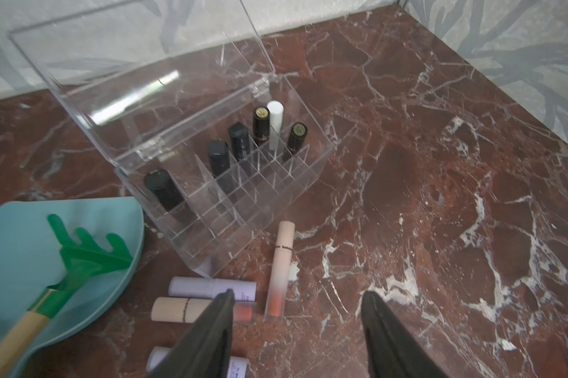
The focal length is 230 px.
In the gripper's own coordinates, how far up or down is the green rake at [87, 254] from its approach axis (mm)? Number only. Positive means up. -71
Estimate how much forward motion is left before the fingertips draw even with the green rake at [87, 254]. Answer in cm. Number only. 9.7
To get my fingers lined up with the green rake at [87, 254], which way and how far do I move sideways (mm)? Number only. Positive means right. -198
